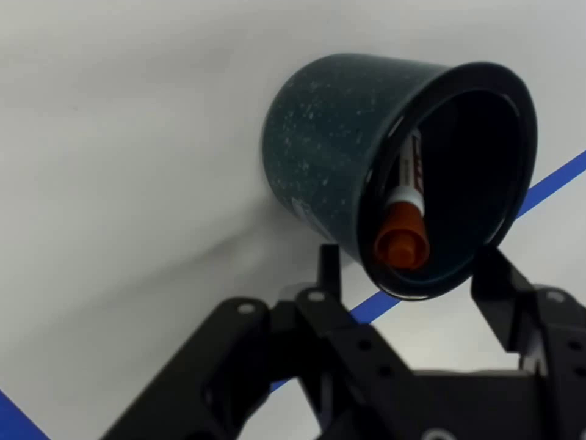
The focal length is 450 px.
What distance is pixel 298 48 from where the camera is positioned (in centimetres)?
21.8

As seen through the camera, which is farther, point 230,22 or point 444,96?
point 230,22

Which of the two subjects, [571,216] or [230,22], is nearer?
[230,22]

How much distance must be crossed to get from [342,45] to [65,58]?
0.127 metres

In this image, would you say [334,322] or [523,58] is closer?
[334,322]

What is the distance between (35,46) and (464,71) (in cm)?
15.4

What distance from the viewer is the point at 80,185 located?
19.4 cm

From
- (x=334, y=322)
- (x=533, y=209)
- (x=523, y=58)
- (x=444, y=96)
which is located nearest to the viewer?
(x=334, y=322)

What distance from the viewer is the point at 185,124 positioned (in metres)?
0.205

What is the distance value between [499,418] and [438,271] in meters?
0.119

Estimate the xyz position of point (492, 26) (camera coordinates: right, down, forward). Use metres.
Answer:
(0.127, -0.123, 0.278)

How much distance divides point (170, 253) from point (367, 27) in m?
0.154

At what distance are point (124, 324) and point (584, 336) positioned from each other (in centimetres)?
20.0

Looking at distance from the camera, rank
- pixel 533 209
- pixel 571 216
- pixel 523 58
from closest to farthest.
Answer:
1. pixel 523 58
2. pixel 533 209
3. pixel 571 216

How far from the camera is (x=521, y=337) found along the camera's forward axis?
12.7 centimetres

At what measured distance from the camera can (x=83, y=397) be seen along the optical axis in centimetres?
23.2

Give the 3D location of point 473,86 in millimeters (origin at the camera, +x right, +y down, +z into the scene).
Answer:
(67, -49, 162)

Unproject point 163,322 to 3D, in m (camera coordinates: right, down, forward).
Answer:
(-0.067, 0.053, 0.238)

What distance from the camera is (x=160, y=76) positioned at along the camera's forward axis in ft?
0.632

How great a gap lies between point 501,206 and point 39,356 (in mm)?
224

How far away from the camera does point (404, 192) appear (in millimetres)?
174

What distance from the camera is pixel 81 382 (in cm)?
22.8

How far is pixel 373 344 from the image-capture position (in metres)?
0.095
